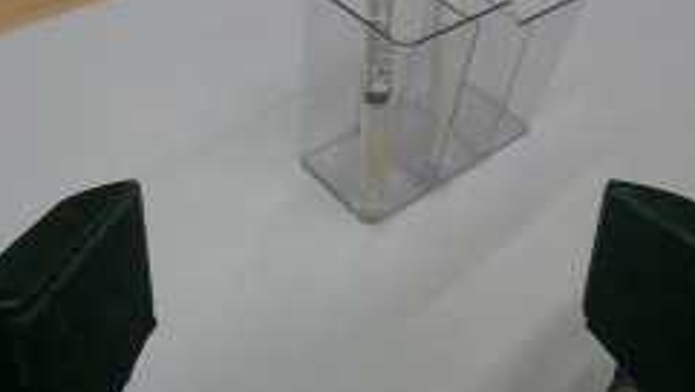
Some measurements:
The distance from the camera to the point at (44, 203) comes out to 0.300 meters.
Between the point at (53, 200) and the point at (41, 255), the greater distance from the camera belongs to the point at (53, 200).
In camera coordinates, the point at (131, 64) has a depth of 0.382 meters.
